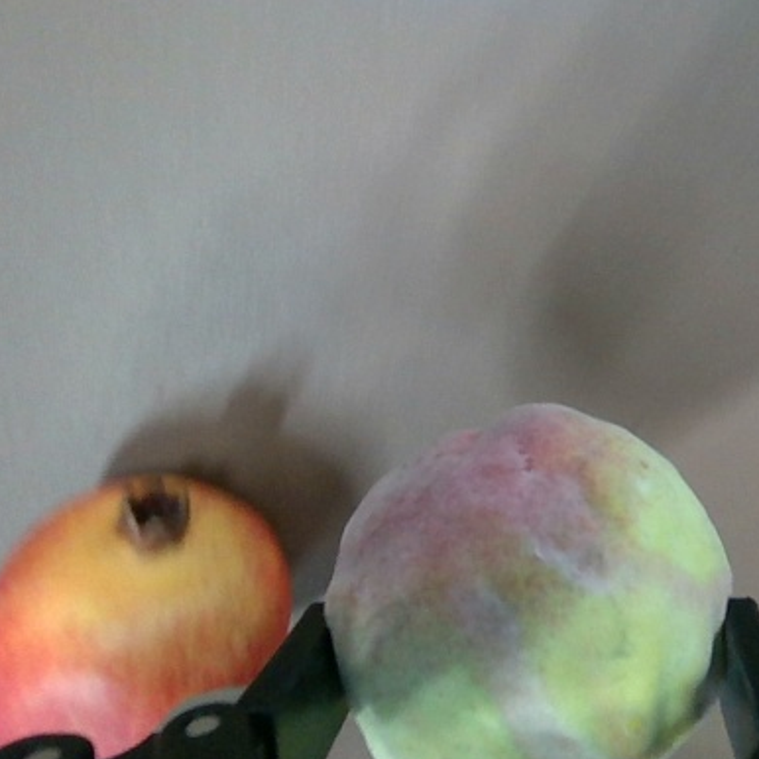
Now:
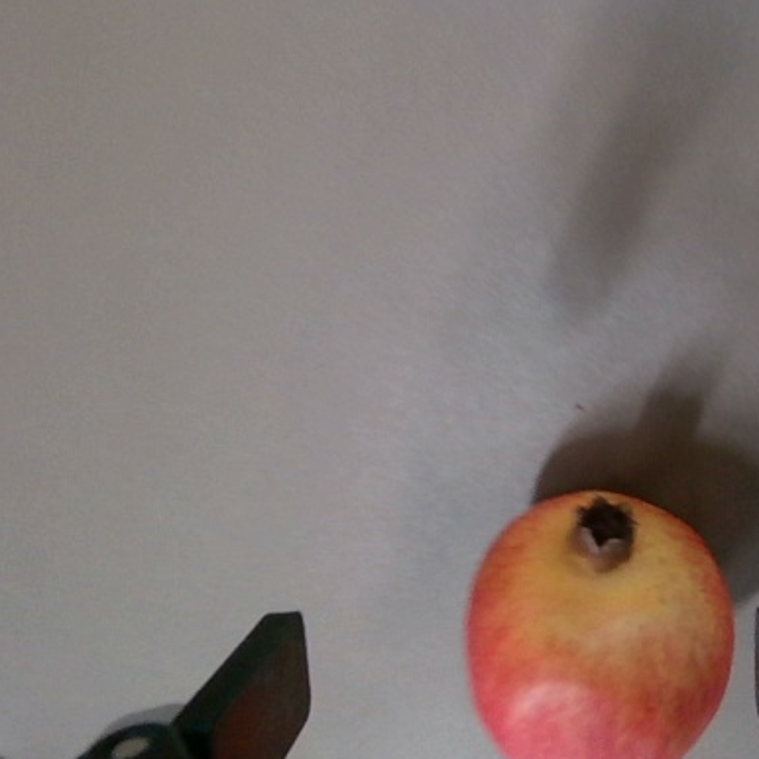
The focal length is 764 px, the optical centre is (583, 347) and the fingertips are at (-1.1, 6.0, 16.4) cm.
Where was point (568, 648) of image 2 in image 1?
[88, 632]
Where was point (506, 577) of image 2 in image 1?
[36, 563]
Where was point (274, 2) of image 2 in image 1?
out of view
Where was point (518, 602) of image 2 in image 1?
[41, 588]
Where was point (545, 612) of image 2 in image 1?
[69, 595]
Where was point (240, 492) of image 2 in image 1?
out of view
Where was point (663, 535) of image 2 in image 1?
[223, 524]
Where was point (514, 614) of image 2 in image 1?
[33, 600]
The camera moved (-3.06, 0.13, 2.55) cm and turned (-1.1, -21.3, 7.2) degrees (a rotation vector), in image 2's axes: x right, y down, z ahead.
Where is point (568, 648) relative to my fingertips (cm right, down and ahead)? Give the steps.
Same point in image 1: (88, 632)
Lens distortion: small
With the camera's turn undone = (88, 632) rotated by (1.1, 21.3, -7.2) degrees = (458, 613)
Shift in x = 458 - 568 = -110 px
Pixels from centre = 458 - 583 = -125 px
Depth = (focal length · move right - pixels from centre · move ahead) / shift = (764 · (-3.06) - (-125) · 2.55) / (-110) = (-2337.84 - (-318.75)) / (-110) = -2019.09 / (-110) = 18.4 cm
Right of the camera = (x - centre x) · depth / focal length = (568 - 583) · 18.4 / 764 = -0.4 cm
Down from the camera = (y - centre y) · depth / focal length = (648 - 347) · 18.4 / 764 = 7.2 cm
From the fingertips = (right, down, depth) - fingertips = (-0.4, 7.2, 18.4) - (-1.1, 6.0, 16.4) = (0.7, 1.2, 2.0) cm
Would closing now pinch that exact spot? no
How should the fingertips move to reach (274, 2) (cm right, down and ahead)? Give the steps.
Same point in image 1: out of view, so can't triangulate
Depth by eye ≈ 19.5 cm
Right of the camera = (x - centre x) · depth / focal length = (274 - 583) · 19.5 / 764 = -7.9 cm
Down from the camera = (y - centre y) · depth / focal length = (2 - 347) · 19.5 / 764 = -8.8 cm
From the fingertips = (right, down, depth) - fingertips = (-7.9, -8.8, 19.5) - (-1.1, 6.0, 16.4) = (-6.8, -14.8, 3.1) cm
Would closing now pinch that exact spot? no
